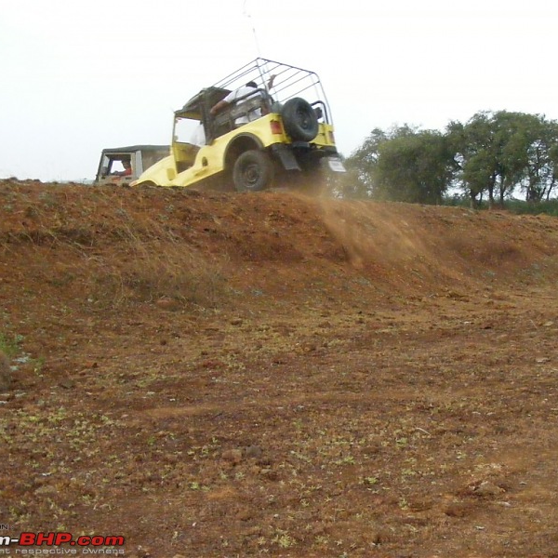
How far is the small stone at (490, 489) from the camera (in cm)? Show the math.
Edge pixels: (471, 484), (503, 494)
Physical size ≈ 16.8 cm
Size in the image = sqrt((503 - 471)^2 + (494 - 484)^2) = 34 px
Focal length ≈ 700 px
Depth = focal length * physical size / size in the image = 700 * 16.8 / 34 = 345.9 cm
